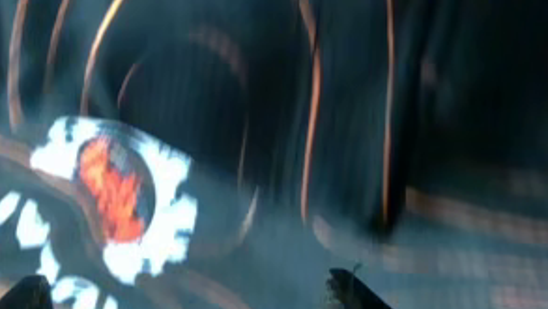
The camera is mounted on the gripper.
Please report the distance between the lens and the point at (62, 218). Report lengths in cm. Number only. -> 15.0
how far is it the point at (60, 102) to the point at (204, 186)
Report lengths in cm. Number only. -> 3.7
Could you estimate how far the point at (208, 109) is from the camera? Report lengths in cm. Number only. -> 11.7
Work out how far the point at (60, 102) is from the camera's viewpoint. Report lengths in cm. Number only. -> 12.8
